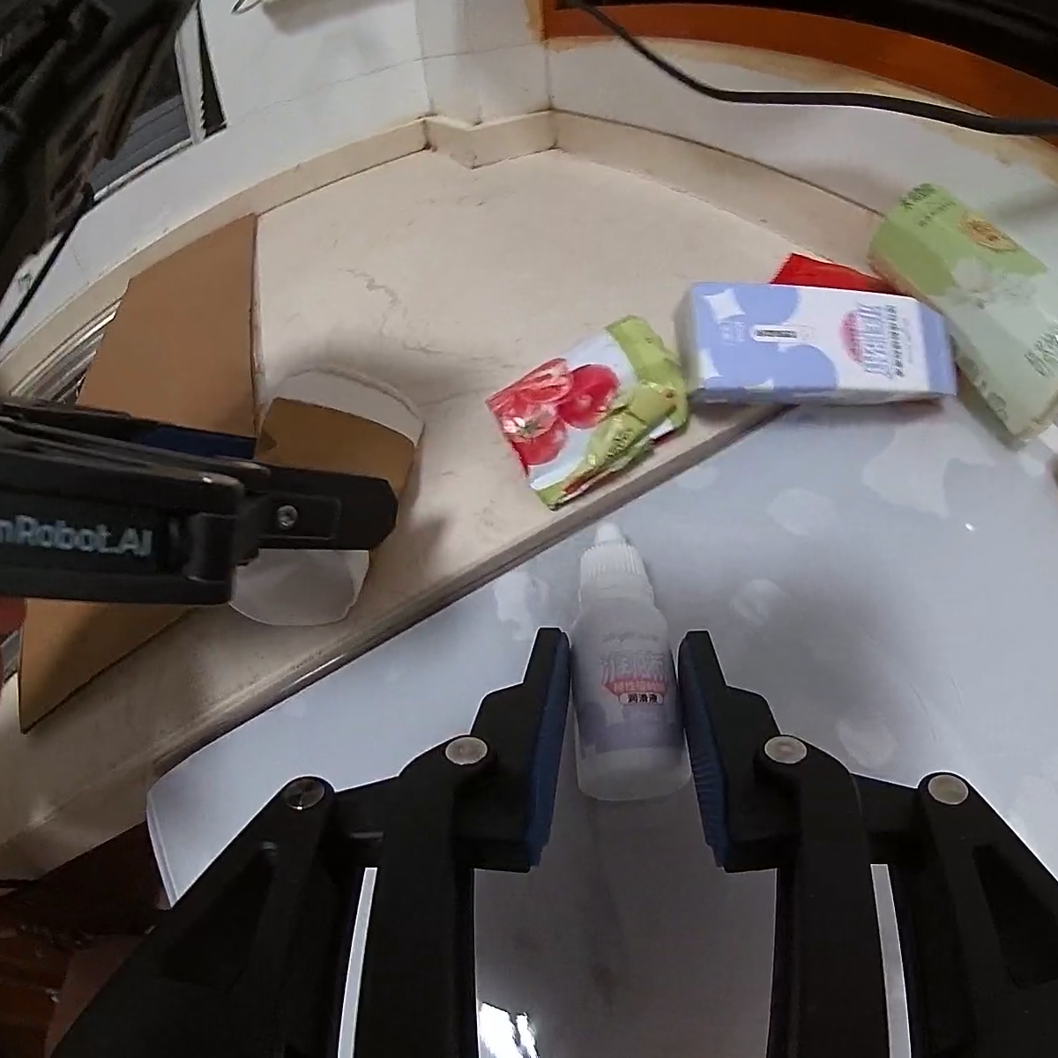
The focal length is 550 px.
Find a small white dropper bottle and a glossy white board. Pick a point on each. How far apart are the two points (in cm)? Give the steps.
Small white dropper bottle: pixel (629, 689), depth ≈ 10.5 cm
Glossy white board: pixel (950, 662), depth ≈ 13.3 cm
Gap in the image plane ≈ 9.5 cm
Depth gap = 13.3 - 10.5 = 2.8 cm
Straight-line distance = √(gap in the image plane² + depth gap²) = √(9.5² + 2.8²) = 9.9 cm
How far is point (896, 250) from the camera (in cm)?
18.0
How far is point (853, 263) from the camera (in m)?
0.25
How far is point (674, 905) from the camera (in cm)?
10.3
